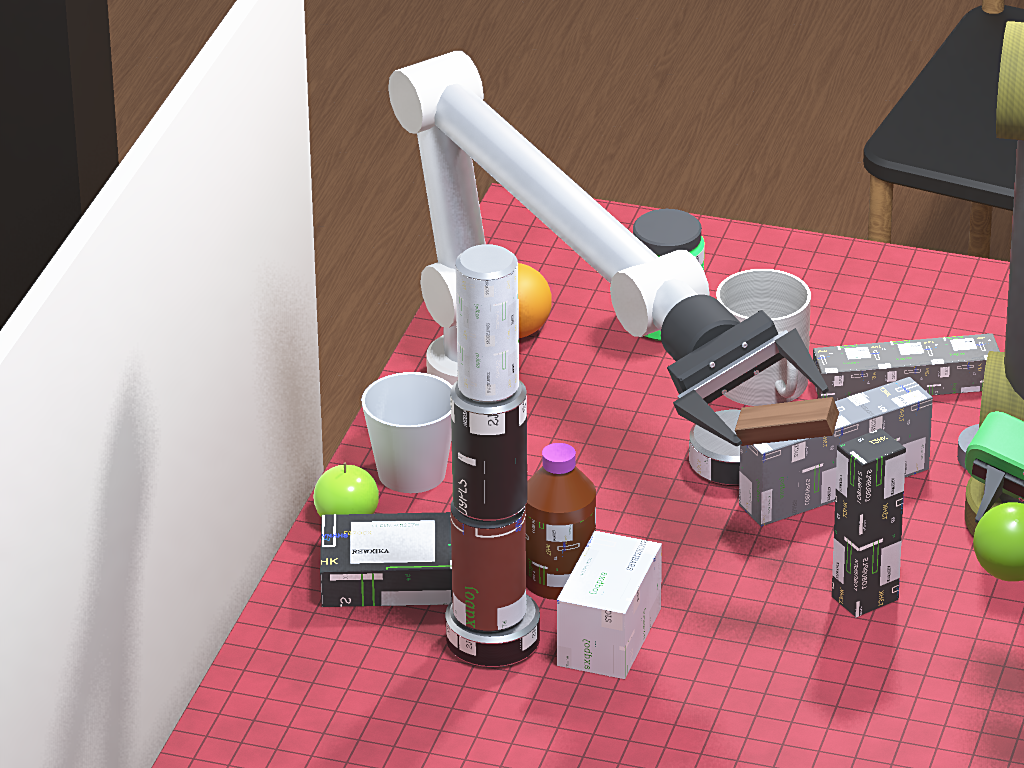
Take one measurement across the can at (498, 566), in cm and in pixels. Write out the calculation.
Real span: about 6.5 cm
Edges: (452, 566), (525, 566)
Apparent span = 525 - 452 = 73 px
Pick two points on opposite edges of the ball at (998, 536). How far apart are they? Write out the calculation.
Real span: about 6.1 cm
Edges: (998, 505), (998, 578)
Apparent span = 578 - 505 = 73 px
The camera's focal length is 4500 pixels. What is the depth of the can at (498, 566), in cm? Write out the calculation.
Distance = focal length * real span / apparent span = 4500 * 6.5 / 73 = 400.7 cm
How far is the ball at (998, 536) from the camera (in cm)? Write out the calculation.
Distance = focal length * real span / apparent span = 4500 * 6.1 / 73 = 376.0 cm
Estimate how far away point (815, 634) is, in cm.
407.0
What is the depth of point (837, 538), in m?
4.072
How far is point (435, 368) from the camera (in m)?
4.374
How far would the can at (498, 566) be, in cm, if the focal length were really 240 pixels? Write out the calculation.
Distance = focal length * real span / apparent span = 240 * 6.5 / 73 = 21.4 cm
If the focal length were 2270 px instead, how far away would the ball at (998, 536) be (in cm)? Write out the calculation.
Distance = focal length * real span / apparent span = 2270 * 6.1 / 73 = 189.7 cm
